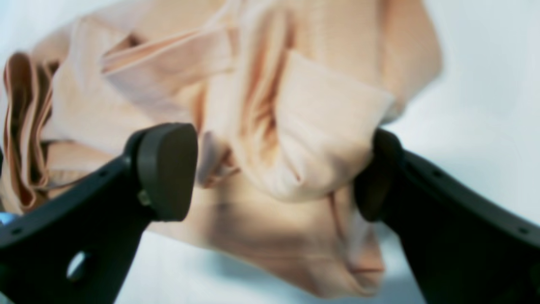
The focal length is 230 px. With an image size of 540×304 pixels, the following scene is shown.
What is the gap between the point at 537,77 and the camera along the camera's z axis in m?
0.131
